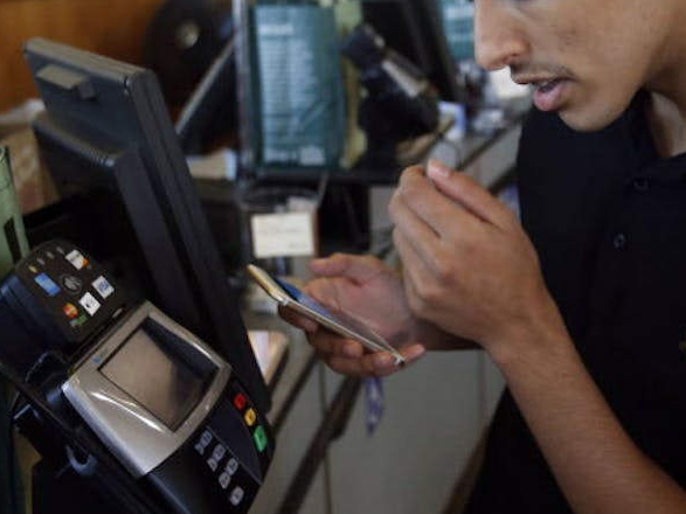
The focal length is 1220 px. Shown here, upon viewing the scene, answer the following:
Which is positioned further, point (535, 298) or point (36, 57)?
point (36, 57)

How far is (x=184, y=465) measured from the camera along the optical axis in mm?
995

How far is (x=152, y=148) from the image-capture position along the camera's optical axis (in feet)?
3.66

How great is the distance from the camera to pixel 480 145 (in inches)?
145

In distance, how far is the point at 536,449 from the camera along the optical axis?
1462 mm

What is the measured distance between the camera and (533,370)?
1.13m

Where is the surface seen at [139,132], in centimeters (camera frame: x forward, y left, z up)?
(111, 18, 11)

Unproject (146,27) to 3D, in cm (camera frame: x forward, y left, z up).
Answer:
(763, 120, 142)

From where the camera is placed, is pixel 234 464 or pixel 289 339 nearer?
pixel 234 464

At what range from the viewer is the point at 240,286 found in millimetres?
2414

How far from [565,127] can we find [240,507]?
692mm

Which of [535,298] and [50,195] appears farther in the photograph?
[50,195]

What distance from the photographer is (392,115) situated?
290 centimetres

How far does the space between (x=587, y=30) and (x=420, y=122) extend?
1843mm

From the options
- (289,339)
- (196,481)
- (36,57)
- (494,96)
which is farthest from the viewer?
(494,96)

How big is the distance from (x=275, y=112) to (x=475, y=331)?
1787mm

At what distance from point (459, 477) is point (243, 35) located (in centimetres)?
154

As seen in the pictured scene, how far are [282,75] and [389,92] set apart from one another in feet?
0.84

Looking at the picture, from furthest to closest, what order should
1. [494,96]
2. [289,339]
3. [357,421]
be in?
[494,96], [357,421], [289,339]

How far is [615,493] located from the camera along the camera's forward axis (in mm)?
1113

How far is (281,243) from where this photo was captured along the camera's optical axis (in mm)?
2302

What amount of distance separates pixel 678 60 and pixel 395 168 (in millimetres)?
1609

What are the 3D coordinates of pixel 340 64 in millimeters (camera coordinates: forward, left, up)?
(2851, 4, 449)
